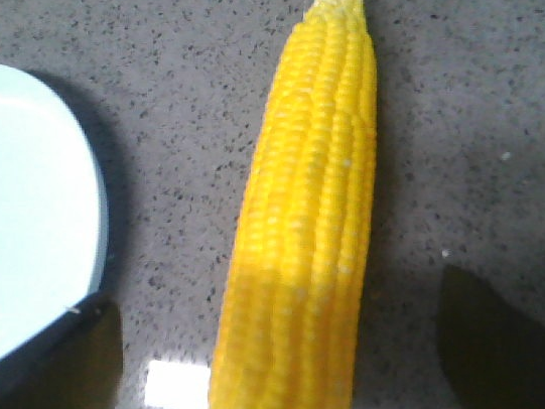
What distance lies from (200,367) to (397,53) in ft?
0.524

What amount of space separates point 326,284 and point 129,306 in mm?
107

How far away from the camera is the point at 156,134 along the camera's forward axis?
241mm

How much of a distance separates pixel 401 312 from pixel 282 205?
0.069 meters

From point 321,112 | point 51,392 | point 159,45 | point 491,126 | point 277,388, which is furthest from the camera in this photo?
point 159,45

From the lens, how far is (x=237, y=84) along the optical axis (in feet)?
0.774

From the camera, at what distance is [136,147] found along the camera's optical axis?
243mm

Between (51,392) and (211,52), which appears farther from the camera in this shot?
(211,52)

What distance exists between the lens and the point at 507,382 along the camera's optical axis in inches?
3.51

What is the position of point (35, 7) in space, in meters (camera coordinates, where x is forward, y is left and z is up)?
(0.280, 0.134, 0.112)

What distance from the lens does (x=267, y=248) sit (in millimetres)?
164

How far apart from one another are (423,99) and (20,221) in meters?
0.199

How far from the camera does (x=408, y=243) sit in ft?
0.655

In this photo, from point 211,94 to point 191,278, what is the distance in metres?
0.088

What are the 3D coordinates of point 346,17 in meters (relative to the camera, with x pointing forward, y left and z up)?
(0.191, -0.029, 0.072)

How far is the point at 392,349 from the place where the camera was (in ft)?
0.633

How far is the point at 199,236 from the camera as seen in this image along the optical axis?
224 millimetres

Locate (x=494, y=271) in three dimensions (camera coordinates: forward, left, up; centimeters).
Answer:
(18.9, -8.4, -2.5)

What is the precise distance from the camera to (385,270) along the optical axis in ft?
0.655

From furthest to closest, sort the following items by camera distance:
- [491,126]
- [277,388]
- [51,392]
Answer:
[491,126] > [277,388] > [51,392]

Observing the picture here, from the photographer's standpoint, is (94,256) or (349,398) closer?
(349,398)

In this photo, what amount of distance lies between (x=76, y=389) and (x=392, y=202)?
0.144 meters

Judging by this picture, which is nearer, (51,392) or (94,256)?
(51,392)
